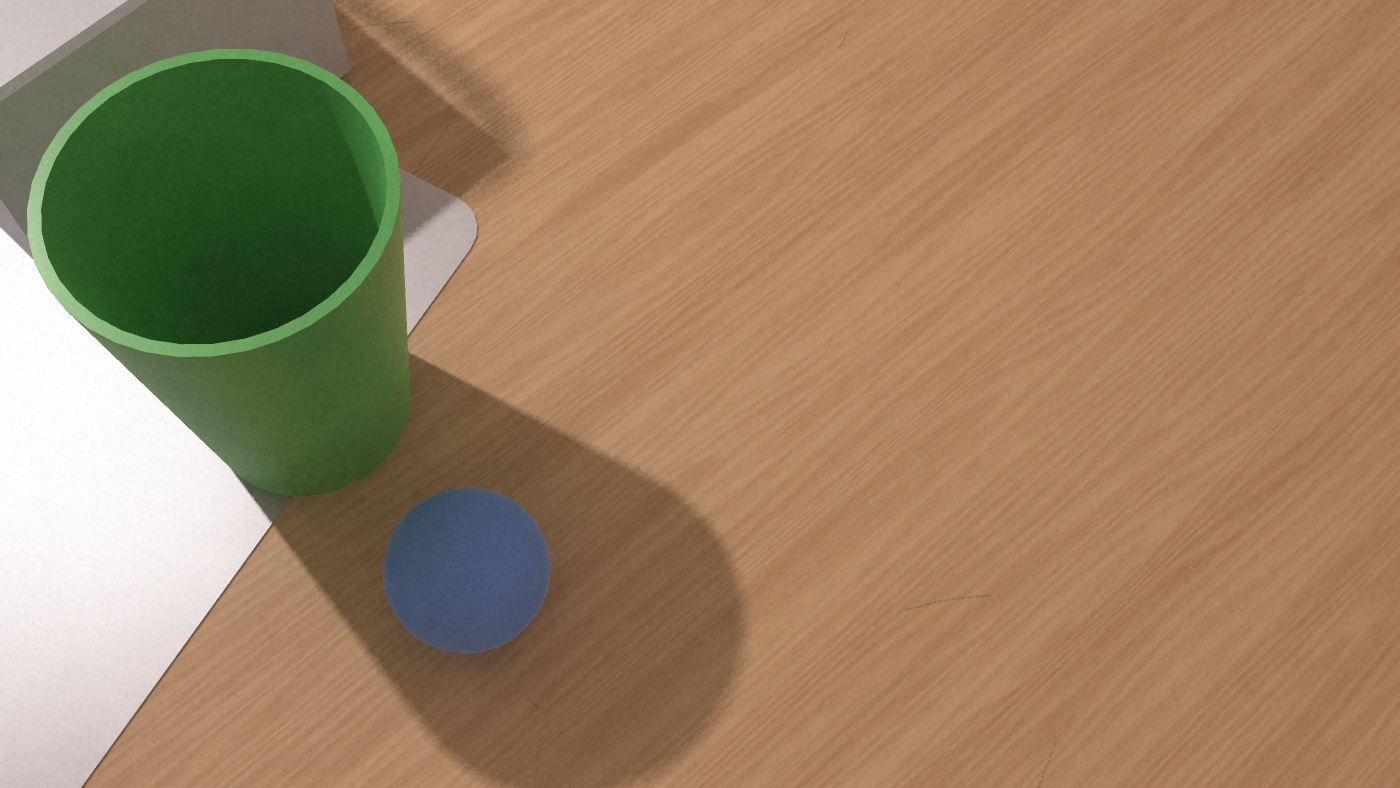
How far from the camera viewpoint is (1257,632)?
1.349ft

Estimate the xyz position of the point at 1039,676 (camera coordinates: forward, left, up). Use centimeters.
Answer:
(40.3, -9.2, -7.6)

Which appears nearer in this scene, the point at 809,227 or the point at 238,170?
the point at 238,170

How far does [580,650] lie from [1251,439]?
0.205 m

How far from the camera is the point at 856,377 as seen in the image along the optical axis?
1.445 ft

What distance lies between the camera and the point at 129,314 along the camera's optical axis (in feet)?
1.208

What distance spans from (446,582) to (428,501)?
25 mm

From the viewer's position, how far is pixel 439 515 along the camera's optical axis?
0.373m

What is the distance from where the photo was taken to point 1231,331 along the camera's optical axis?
45.3 centimetres

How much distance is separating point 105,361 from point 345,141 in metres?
0.124

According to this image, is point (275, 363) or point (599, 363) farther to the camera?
point (599, 363)

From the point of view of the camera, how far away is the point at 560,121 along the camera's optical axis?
0.476 meters

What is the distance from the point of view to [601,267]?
0.453 m

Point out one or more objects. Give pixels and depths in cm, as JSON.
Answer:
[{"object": "cup", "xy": [237, 251], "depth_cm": 40.2}]

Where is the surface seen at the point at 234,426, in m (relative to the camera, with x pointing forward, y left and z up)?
(0.357, 0.112, -0.008)

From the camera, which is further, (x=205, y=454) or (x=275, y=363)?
(x=205, y=454)

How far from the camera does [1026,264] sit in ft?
1.509

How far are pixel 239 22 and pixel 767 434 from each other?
0.625 ft
